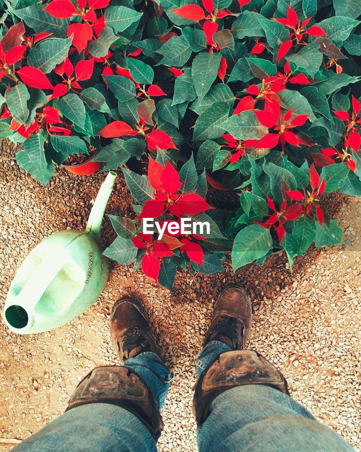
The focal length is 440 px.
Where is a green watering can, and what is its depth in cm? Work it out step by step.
Position in the image: (60, 274)
Edges: (18, 332), (116, 174)
Apparent size = sqrt((116 - 18)^2 + (332 - 174)^2) = 186 px
Real size ≈ 53.7 cm
Depth = focal length * real size / apparent size = 440 * 53.7 / 186 = 127.0 cm
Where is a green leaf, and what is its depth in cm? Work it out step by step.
Position in the image: (43, 21)
Edges: (14, 10), (67, 30)
Apparent size = sqrt((67 - 14)^2 + (30 - 10)^2) = 57 px
Real size ≈ 14.2 cm
Depth = focal length * real size / apparent size = 440 * 14.2 / 57 = 109.6 cm
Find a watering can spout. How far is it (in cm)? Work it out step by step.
Position in the image: (101, 206)
Edges: (91, 234), (111, 171)
Apparent size = sqrt((111 - 91)^2 + (234 - 171)^2) = 66 px
Real size ≈ 21.1 cm
Depth = focal length * real size / apparent size = 440 * 21.1 / 66 = 140.7 cm
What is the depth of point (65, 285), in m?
1.29
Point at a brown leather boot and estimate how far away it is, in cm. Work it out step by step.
Position in the image: (130, 330)
Edges: (121, 298), (138, 354)
Apparent size = sqrt((138 - 121)^2 + (354 - 298)^2) = 59 px
Real size ≈ 21.0 cm
Depth = focal length * real size / apparent size = 440 * 21.0 / 59 = 156.6 cm
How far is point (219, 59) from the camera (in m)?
1.13
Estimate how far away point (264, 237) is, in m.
1.14
